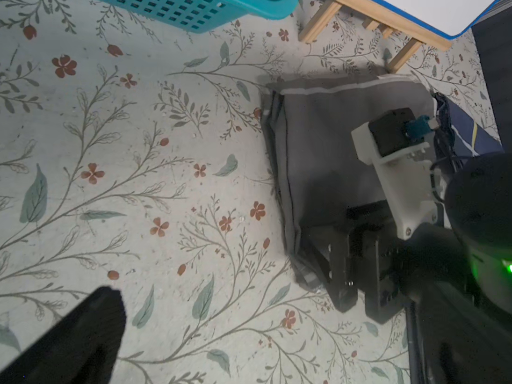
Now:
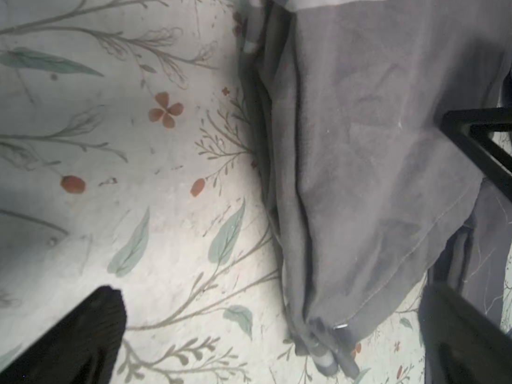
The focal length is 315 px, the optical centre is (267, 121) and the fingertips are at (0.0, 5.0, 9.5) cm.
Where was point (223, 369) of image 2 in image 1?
out of view
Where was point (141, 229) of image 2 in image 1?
[149, 298]
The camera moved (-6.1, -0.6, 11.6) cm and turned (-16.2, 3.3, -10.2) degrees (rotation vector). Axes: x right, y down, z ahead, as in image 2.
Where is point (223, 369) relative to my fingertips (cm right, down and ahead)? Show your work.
In image 1: out of view, so can't triangulate
Depth ≈ 15.5 cm
Right of the camera ≈ -2.2 cm
Down from the camera ≈ 11.4 cm
From the fingertips = (right, down, depth) − fingertips = (-2.2, 11.4, 15.5) − (0.0, 5.0, 9.5) = (-2.2, 6.4, 6.0) cm
Would closing now pinch that exact spot? no
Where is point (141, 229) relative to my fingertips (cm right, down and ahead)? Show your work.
In image 1: (149, 298)
Lens distortion: small, but non-square pixels can throw off triangulation
Depth ≈ 12.6 cm
Right of the camera ≈ -5.0 cm
Down from the camera ≈ 4.0 cm
From the fingertips = (right, down, depth) − fingertips = (-5.0, 4.0, 12.6) − (0.0, 5.0, 9.5) = (-5.0, -1.0, 3.1) cm
Would closing now pinch that exact spot? no
